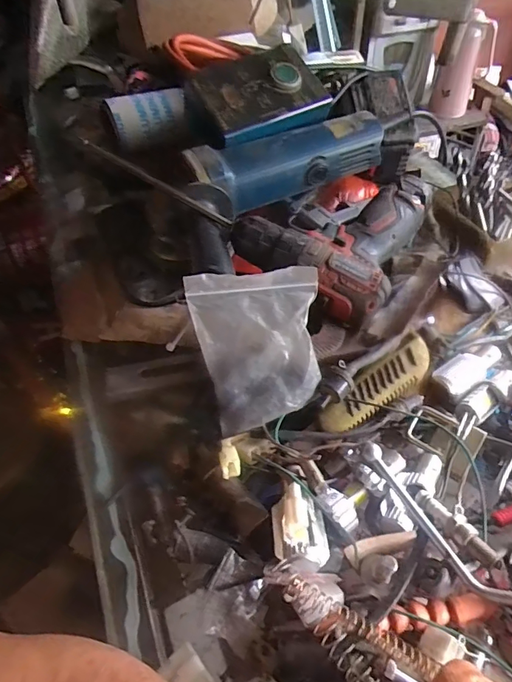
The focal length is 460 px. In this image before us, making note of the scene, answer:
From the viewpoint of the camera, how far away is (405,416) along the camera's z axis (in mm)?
359

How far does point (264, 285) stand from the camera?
0.348m

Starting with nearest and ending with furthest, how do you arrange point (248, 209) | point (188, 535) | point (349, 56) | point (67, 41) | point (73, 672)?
point (73, 672) < point (188, 535) < point (248, 209) < point (349, 56) < point (67, 41)

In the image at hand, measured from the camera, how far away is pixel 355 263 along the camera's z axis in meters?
0.389

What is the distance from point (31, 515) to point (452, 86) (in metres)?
2.044

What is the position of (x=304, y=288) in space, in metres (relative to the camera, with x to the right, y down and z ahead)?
(0.037, -0.040, 0.348)

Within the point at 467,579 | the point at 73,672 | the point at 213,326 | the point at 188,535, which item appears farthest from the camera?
the point at 213,326

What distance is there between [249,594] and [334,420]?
135mm

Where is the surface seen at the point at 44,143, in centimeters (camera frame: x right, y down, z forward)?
(-43.0, -40.2, 92.9)

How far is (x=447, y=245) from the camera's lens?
0.497 metres

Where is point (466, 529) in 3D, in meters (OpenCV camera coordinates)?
(0.134, 0.120, 0.291)

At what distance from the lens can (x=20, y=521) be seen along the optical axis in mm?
1250

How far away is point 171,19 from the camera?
2.856 ft

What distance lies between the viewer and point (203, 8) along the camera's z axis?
0.872m

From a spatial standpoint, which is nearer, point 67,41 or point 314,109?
point 314,109

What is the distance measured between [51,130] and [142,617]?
966 mm

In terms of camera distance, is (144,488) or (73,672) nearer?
(73,672)

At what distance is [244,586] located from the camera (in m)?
0.292

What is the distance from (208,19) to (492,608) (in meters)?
1.010

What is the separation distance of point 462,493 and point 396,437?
0.201 feet

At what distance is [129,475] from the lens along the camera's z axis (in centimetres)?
36.0

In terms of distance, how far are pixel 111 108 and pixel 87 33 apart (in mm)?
502

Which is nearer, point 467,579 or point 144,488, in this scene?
point 467,579
